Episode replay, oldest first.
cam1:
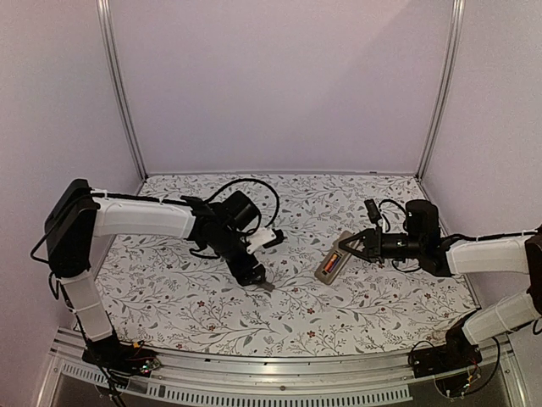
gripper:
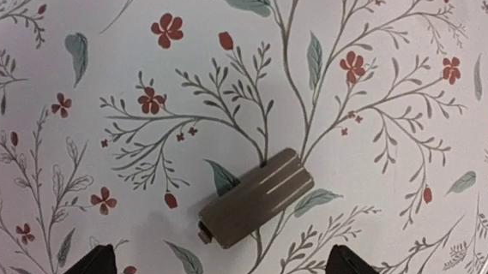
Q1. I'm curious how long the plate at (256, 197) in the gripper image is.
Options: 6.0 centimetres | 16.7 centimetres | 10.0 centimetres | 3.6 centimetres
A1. 6.0 centimetres

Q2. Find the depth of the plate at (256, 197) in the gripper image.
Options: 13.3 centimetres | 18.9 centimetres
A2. 13.3 centimetres

